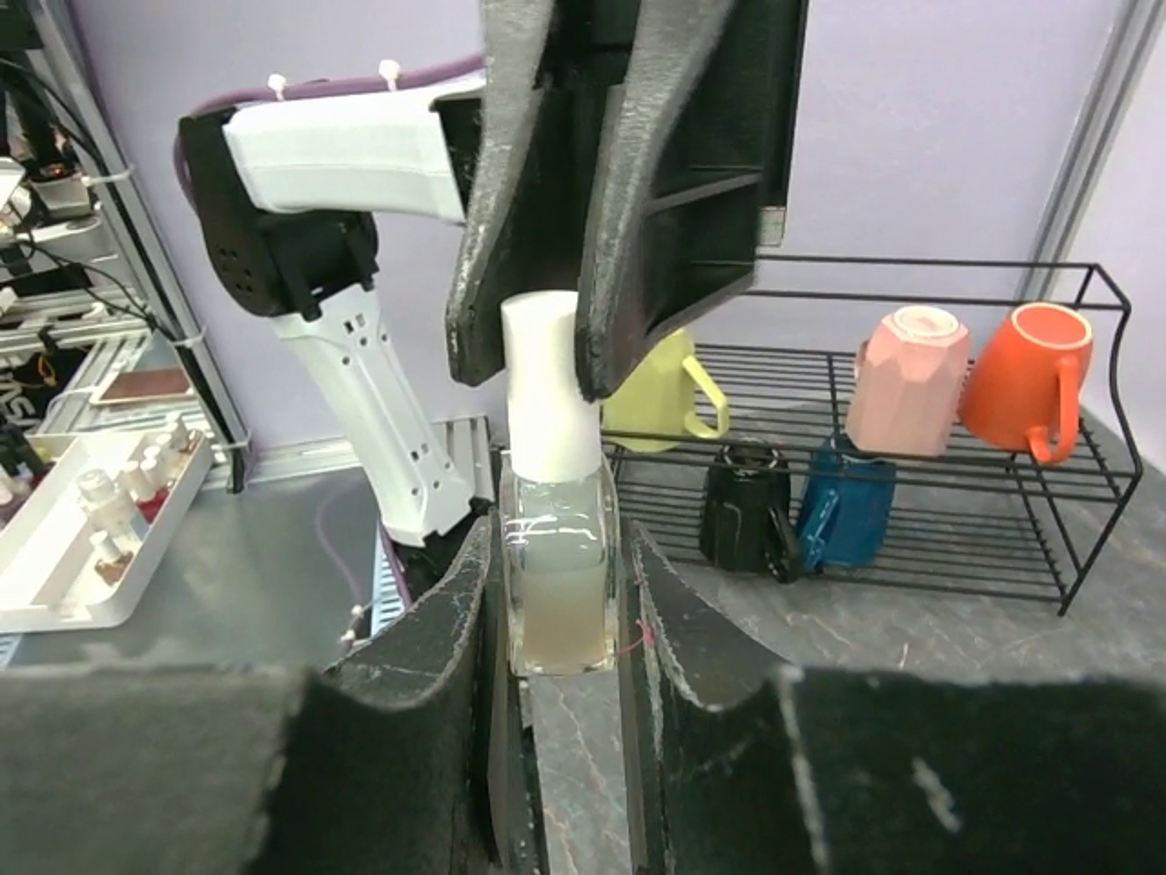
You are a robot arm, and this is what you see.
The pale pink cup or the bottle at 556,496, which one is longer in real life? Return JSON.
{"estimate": "pale pink cup"}
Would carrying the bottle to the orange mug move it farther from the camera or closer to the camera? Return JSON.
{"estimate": "farther"}
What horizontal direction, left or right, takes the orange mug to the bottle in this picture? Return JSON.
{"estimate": "left"}
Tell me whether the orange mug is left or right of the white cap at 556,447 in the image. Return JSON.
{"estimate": "right"}
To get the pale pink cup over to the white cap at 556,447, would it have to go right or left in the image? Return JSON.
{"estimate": "left"}
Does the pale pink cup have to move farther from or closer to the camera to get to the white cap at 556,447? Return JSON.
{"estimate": "closer"}
